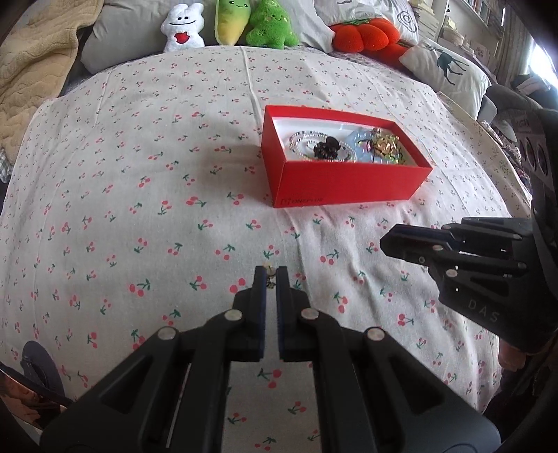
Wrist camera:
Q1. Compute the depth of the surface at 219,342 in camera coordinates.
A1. approximately 5.9 centimeters

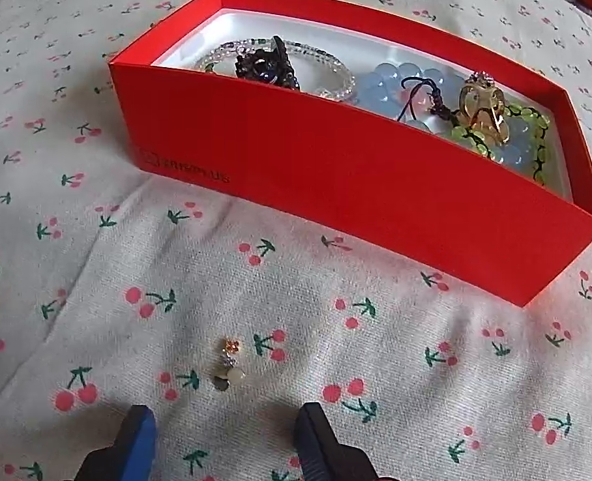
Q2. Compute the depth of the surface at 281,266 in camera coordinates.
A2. approximately 14.2 centimeters

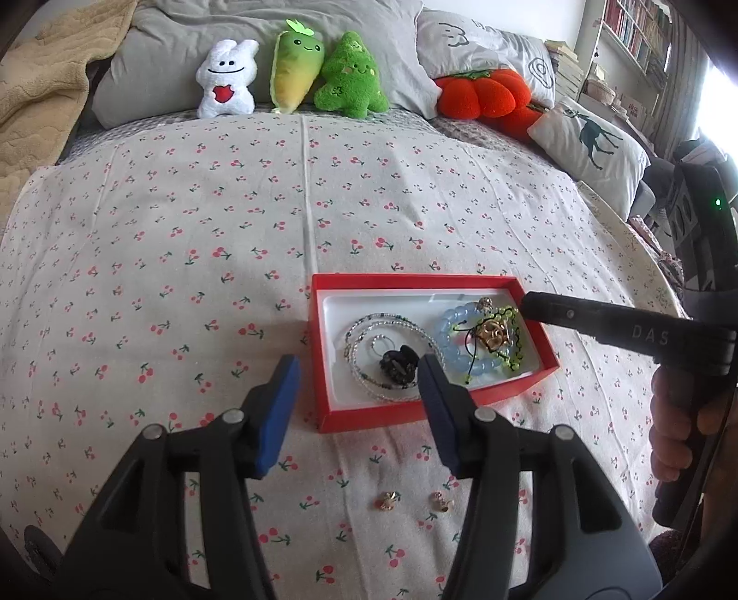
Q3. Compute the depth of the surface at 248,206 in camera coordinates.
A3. approximately 29.2 centimeters

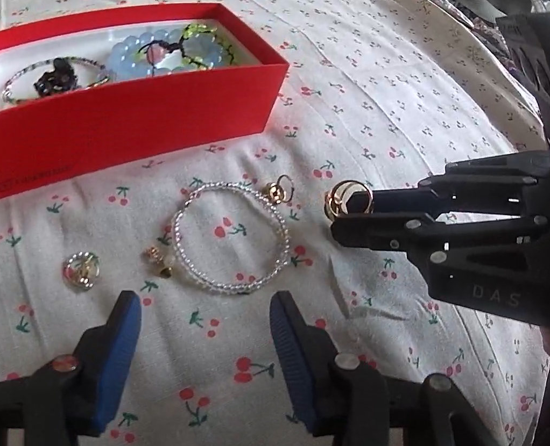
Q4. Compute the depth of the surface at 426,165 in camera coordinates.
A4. approximately 26.4 centimeters

